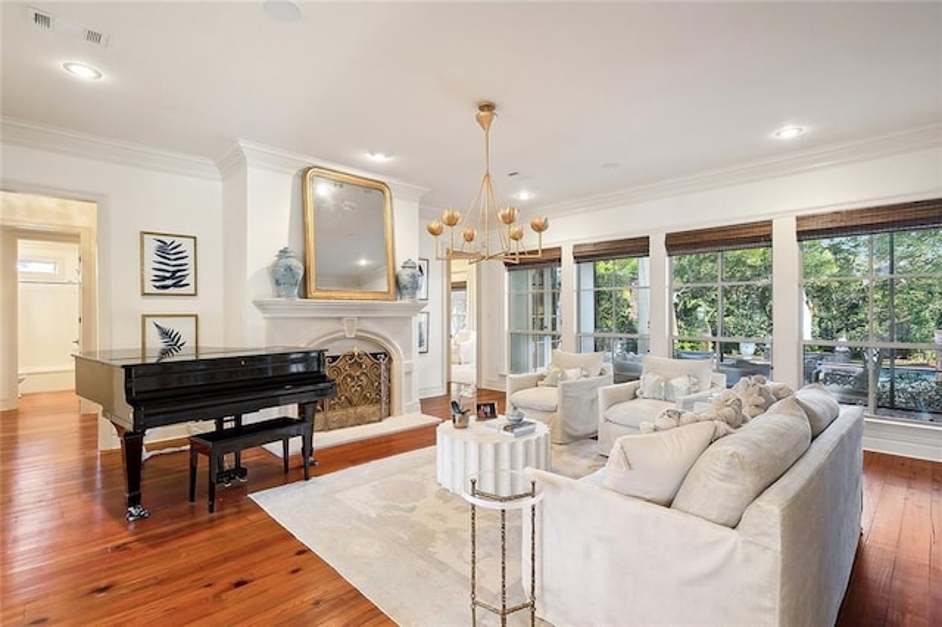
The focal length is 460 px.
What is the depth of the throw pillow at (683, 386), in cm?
409.0
